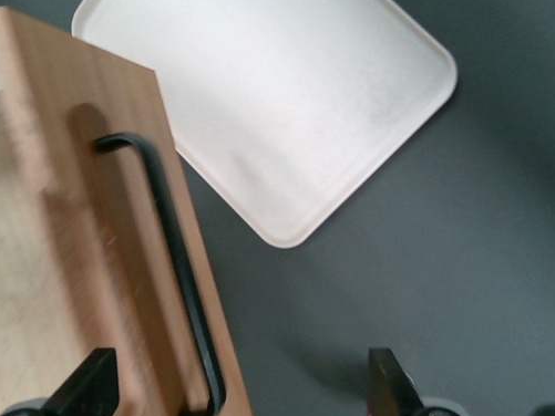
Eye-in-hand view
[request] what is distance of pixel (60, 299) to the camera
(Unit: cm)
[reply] ~15.9 cm.
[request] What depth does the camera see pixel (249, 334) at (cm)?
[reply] ~51.8 cm.
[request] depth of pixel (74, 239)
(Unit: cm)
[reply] ~17.0 cm.
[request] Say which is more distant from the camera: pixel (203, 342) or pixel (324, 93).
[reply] Pixel (324, 93).
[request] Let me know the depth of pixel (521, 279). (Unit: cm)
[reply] ~43.9 cm.
